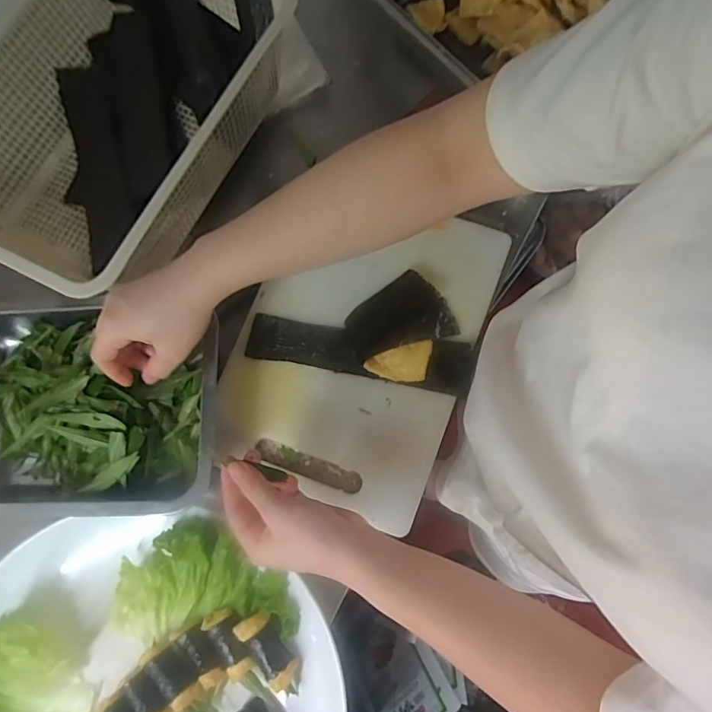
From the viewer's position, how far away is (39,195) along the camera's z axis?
0.553m

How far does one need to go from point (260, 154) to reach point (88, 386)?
11.84 inches

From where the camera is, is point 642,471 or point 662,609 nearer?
point 662,609

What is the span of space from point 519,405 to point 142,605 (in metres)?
0.365

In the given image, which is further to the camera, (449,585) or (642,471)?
(449,585)

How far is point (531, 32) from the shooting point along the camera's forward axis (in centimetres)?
53.6

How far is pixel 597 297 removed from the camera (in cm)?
23.1

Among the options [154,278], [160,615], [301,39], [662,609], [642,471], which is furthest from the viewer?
[301,39]

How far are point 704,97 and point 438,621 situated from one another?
0.311 m

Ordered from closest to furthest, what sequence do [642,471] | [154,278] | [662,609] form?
[662,609] < [642,471] < [154,278]

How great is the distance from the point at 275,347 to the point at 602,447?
31.5 cm

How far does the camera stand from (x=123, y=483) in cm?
43.1

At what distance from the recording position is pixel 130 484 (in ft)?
1.422

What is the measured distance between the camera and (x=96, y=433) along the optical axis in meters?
0.431

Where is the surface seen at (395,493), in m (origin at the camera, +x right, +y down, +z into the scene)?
(0.037, 0.128, 0.437)

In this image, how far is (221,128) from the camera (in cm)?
47.2

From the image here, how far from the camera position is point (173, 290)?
1.227 feet

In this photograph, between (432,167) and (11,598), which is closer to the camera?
(432,167)

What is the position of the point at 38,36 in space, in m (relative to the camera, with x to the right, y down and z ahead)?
(-0.303, -0.299, 0.529)

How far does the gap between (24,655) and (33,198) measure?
1.432 ft

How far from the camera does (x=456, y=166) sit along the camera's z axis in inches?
12.80

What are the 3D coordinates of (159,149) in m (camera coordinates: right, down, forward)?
(-0.197, -0.203, 0.538)

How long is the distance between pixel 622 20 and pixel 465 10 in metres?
0.416
